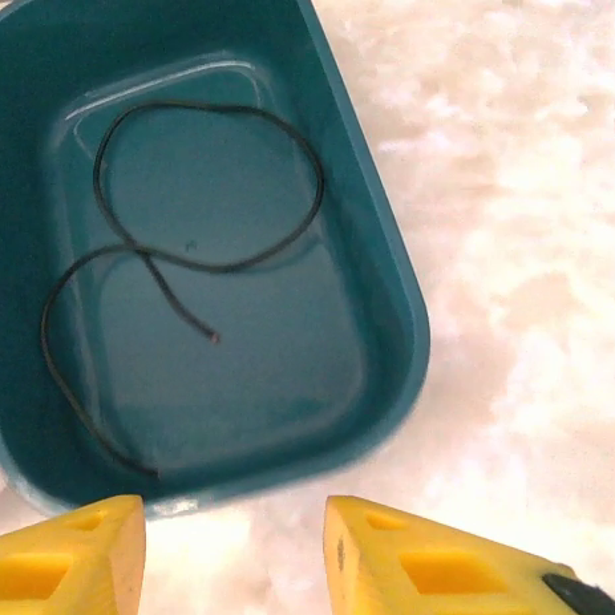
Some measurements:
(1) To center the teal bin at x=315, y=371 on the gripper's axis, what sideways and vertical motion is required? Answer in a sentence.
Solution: The sideways and vertical offset from the gripper's axis to the teal bin at x=315, y=371 is 38 millimetres right and 51 millimetres down.
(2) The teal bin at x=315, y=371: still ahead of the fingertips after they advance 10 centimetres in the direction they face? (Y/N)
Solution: Y
